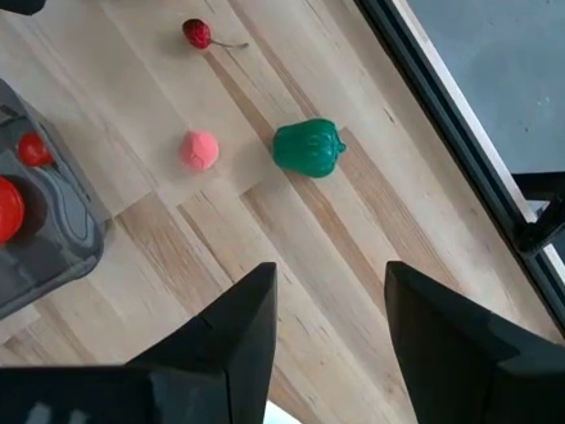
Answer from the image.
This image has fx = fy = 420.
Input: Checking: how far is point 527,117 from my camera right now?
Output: About 137.9 centimeters.
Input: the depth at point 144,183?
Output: About 34.2 centimeters.
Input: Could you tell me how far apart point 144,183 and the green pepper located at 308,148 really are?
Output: About 13.6 centimeters.
